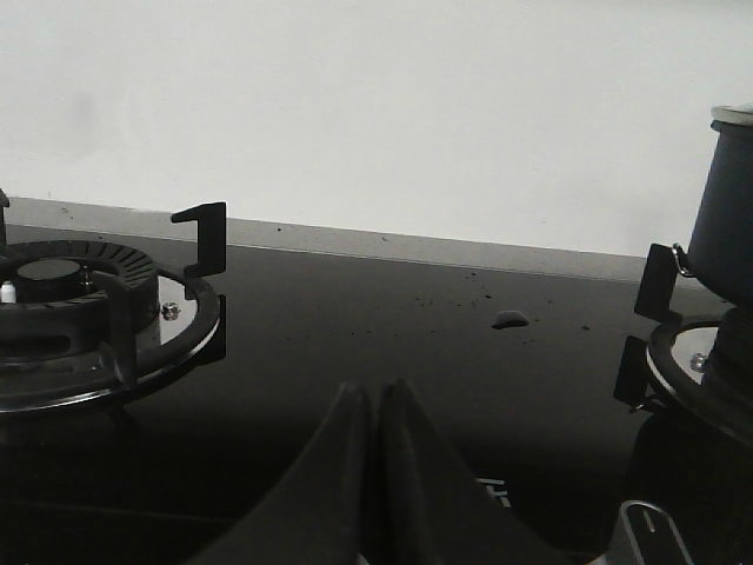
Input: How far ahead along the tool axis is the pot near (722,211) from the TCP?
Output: 18.0 centimeters.
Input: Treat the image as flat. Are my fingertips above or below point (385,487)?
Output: Above.
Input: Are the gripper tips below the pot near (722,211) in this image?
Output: Yes.
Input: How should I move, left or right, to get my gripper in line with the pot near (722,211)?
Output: Right.
